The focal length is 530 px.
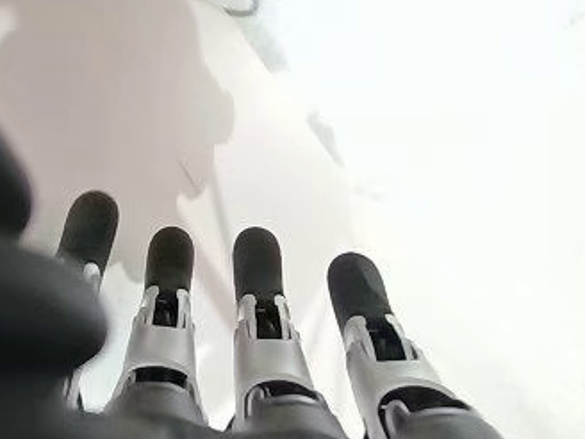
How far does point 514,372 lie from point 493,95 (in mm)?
344

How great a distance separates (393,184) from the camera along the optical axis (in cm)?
65.0

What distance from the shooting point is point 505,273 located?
0.690m

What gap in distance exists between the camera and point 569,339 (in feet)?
2.356

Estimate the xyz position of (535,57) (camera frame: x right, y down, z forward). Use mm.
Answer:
(225, -154, 586)

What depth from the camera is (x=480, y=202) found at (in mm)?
658

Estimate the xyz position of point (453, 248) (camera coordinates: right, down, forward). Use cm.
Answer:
(18.0, 3.5, 67.9)

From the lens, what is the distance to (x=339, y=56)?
58.6cm

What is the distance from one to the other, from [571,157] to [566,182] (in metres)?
0.028

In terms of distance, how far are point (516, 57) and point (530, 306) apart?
29.0 centimetres

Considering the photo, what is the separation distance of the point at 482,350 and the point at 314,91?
38.0 cm

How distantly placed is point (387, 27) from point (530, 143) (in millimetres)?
193

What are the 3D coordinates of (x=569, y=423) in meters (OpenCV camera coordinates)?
(0.334, 0.255, 0.753)

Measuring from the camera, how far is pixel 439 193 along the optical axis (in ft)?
2.143

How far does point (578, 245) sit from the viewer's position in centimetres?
67.5

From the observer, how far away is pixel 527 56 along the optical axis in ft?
1.921

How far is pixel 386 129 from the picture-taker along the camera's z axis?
2.037 ft
